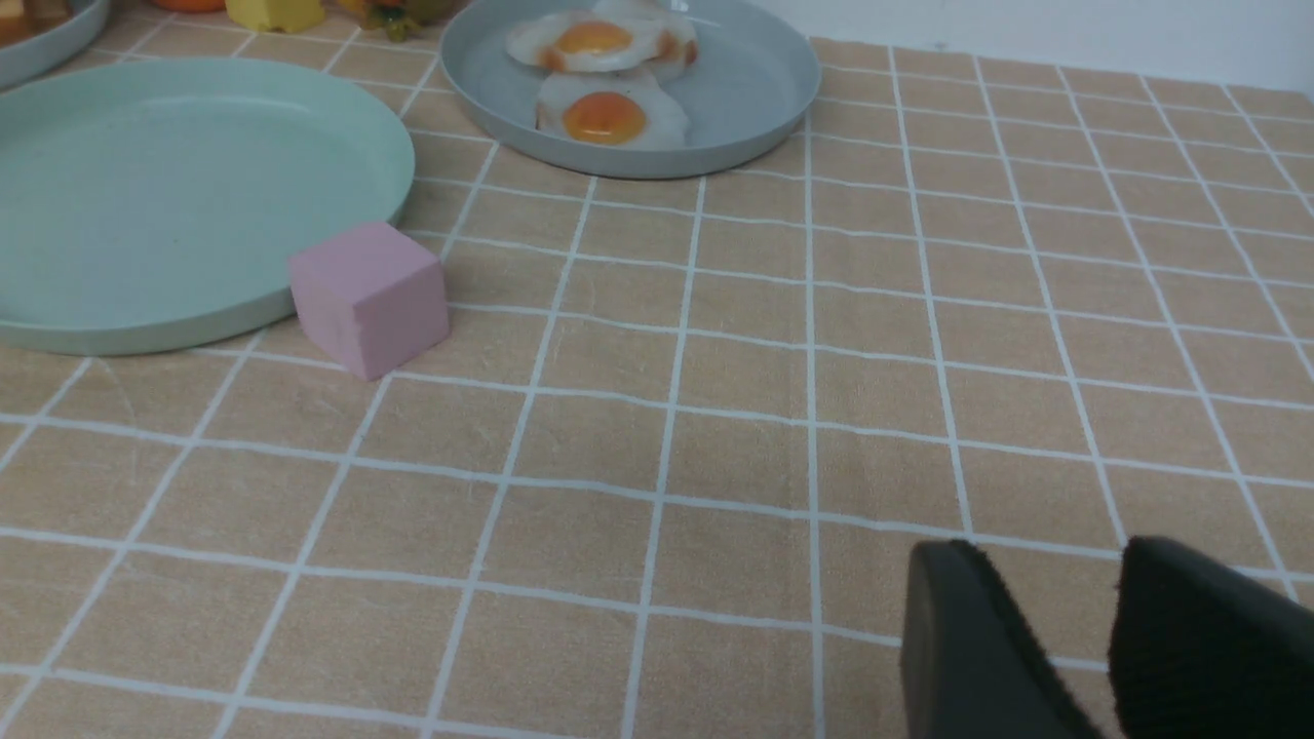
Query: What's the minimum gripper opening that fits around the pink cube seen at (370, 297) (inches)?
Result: ~2.1 in
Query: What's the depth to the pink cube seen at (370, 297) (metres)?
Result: ~0.292 m
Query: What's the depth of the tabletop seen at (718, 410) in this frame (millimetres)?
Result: ~315 mm
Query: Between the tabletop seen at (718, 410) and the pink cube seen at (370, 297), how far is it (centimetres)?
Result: ~11.8 cm
